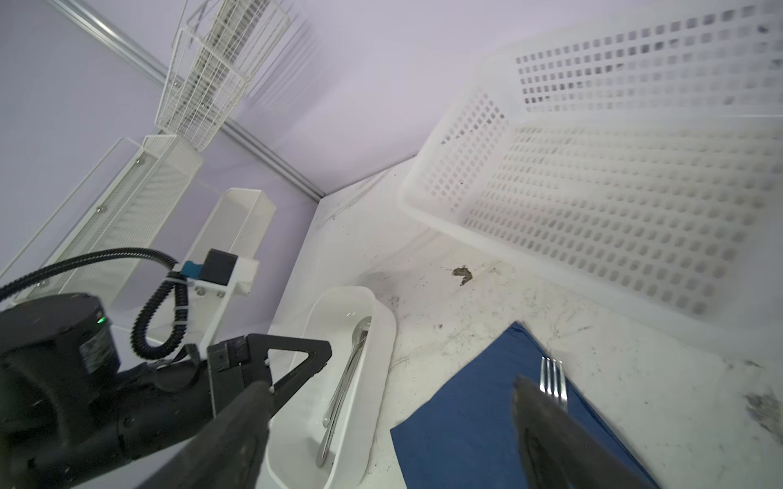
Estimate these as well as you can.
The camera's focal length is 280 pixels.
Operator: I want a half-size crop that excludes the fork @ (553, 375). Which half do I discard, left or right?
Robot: Right.
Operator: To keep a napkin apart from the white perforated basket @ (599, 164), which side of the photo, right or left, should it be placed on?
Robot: Left.
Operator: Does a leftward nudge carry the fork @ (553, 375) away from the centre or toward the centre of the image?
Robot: Toward the centre.
